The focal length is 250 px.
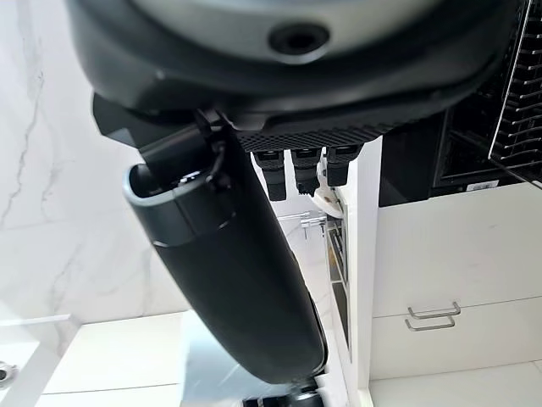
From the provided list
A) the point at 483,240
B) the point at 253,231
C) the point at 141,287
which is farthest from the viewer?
the point at 141,287

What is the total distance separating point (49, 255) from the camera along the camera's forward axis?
1037 mm

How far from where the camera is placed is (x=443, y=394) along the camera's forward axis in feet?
2.885

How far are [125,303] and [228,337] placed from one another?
4.360 ft

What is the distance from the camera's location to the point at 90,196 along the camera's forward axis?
0.897 metres

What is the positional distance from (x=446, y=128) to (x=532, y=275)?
523 mm

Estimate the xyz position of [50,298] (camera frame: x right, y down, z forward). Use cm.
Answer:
(-99.1, 38.8, 117.4)

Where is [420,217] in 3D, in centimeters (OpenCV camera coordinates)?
(32.0, 0.9, 54.0)

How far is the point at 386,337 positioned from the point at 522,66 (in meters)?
0.740

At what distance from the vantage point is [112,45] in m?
0.043

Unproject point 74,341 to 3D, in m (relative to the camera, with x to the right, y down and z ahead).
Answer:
(-0.908, 0.600, 1.213)

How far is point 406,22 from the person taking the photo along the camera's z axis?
4.0 centimetres

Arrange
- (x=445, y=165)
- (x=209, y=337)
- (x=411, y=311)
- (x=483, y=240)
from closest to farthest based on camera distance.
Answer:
1. (x=209, y=337)
2. (x=445, y=165)
3. (x=483, y=240)
4. (x=411, y=311)

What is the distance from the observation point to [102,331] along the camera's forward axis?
1.221 metres

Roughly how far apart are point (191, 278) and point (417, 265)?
67.7cm

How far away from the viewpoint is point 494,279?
651 mm

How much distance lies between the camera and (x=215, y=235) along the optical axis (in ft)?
0.218

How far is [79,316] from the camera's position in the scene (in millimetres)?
1238

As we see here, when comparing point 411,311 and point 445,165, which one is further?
point 411,311

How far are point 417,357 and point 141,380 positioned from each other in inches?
39.95

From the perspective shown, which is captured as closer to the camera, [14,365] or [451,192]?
[451,192]

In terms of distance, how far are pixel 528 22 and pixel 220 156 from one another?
53.6 cm

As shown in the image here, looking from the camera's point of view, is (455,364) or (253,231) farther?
(455,364)
